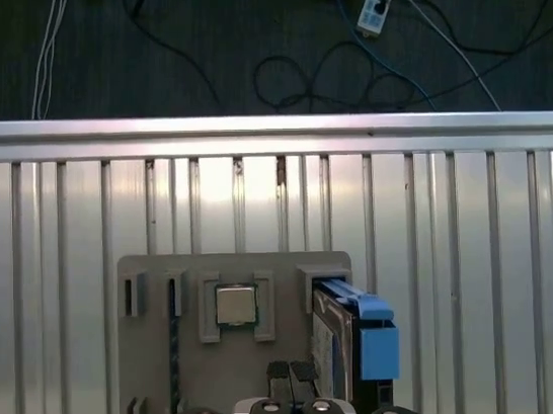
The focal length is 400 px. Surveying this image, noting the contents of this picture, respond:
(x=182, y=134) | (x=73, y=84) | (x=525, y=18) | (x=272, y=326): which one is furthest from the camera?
(x=525, y=18)

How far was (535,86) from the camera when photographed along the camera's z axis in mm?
1295

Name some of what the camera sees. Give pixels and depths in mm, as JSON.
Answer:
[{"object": "disk", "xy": [330, 331], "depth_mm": 254}, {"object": "processor chip", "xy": [236, 306], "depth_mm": 339}, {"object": "grey tray", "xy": [225, 377], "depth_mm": 345}]

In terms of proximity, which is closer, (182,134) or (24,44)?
(182,134)

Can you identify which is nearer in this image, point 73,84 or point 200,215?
point 200,215

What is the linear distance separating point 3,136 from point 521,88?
1416 millimetres

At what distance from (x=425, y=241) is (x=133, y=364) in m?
0.288

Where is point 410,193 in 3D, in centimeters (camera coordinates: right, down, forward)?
(12.7, -1.2, 38.5)

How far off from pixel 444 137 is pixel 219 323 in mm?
269

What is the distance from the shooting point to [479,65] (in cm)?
128.8

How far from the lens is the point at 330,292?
0.921ft

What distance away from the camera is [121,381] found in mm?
340

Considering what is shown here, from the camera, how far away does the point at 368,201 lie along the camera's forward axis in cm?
38.0

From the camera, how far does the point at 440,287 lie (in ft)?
1.233

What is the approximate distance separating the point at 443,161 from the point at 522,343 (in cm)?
18.7

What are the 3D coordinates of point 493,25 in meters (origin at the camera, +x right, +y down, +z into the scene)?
(0.687, -0.573, 1.302)

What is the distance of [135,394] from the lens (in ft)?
1.114

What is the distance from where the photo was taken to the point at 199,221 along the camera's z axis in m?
0.365
